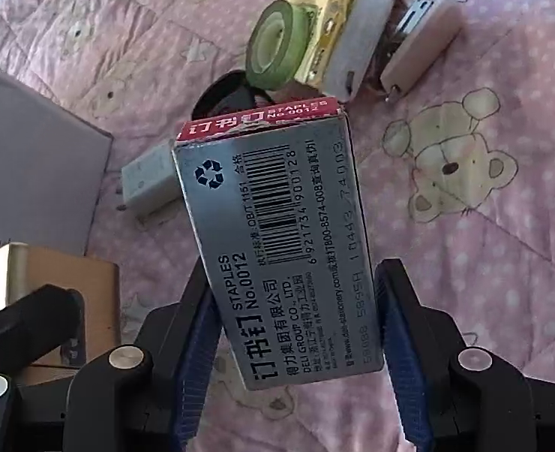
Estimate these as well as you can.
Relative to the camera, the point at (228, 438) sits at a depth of 8.4 inches.
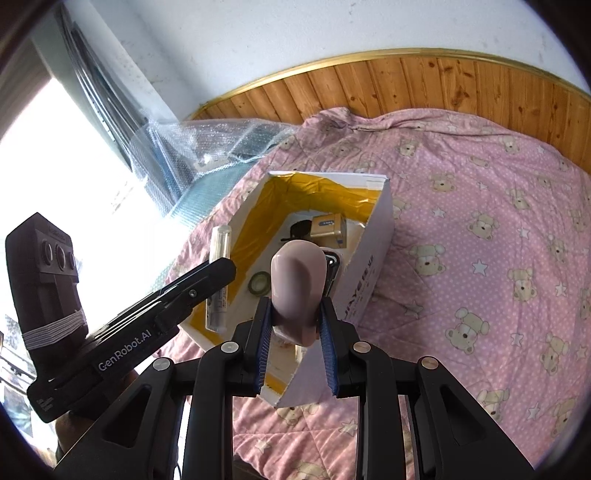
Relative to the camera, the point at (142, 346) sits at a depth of 3.1 inches.
